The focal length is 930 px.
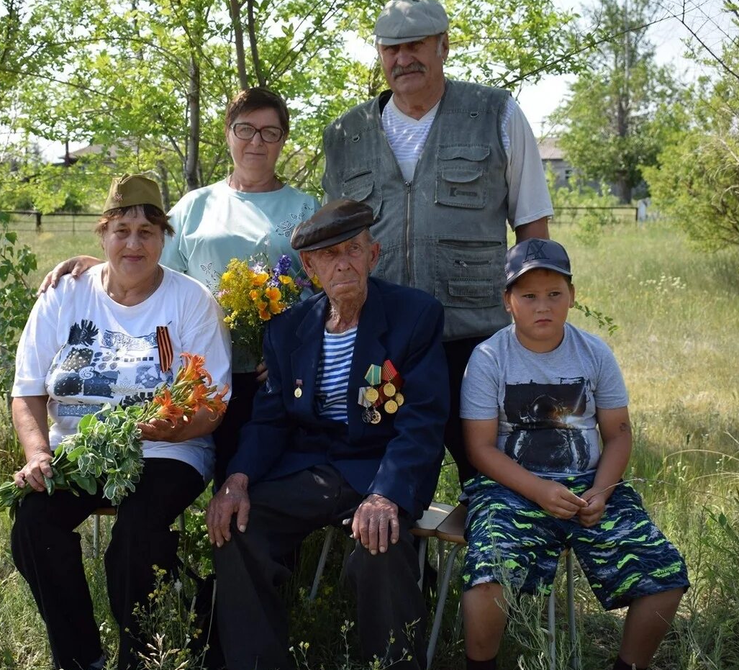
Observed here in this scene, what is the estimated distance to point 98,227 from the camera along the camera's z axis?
336 cm

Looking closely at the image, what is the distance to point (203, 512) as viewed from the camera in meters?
3.81

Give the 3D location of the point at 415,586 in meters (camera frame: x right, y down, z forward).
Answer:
(0.14, 0.77, 2.84)

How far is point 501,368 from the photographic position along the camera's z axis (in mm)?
3168

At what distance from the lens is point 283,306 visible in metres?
3.35

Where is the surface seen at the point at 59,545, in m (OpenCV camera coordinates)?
(-1.02, 0.69, 3.02)

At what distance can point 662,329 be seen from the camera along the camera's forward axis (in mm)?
9456

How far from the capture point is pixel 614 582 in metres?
2.87

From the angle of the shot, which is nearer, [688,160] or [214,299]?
[214,299]

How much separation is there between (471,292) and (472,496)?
31.4 inches

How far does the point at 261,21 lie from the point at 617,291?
827 cm

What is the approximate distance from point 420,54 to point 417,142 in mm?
326

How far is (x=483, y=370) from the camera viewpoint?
316 centimetres

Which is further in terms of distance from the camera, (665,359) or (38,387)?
(665,359)

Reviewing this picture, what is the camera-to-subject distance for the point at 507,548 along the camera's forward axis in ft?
9.48

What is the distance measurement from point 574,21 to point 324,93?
1.61 m

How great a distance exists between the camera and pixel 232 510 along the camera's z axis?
9.81 ft

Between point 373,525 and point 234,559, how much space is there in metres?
0.48

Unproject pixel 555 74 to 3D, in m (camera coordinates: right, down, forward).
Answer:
(1.05, -1.46, 5.23)

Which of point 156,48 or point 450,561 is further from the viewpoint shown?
point 156,48

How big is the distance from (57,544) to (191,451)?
1.76 ft

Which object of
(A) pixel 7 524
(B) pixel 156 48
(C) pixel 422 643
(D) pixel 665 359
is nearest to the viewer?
(C) pixel 422 643

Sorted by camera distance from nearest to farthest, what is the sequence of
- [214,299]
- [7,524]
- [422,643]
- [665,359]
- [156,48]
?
1. [422,643]
2. [214,299]
3. [7,524]
4. [156,48]
5. [665,359]
